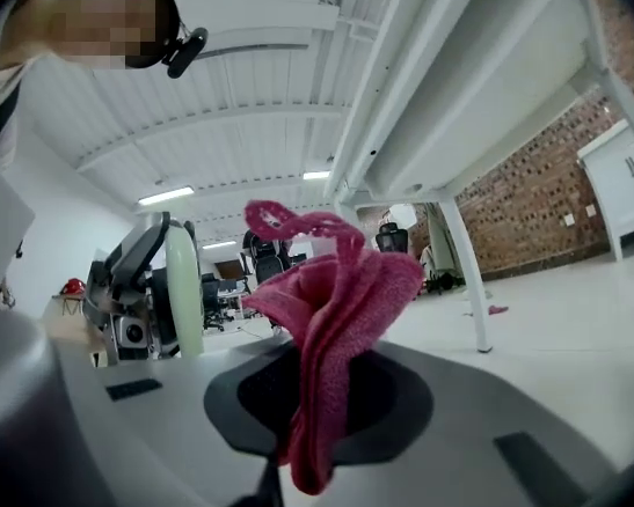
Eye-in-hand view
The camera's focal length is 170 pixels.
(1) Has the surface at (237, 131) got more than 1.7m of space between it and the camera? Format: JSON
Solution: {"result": true}
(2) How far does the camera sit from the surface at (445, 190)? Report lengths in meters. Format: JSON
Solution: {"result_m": 0.63}
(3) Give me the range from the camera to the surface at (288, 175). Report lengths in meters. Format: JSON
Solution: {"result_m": 3.63}
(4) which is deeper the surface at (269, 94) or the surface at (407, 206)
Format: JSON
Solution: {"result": "surface at (407, 206)"}
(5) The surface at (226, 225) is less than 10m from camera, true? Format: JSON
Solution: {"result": true}
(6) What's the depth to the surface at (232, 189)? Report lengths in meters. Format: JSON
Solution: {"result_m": 3.44}
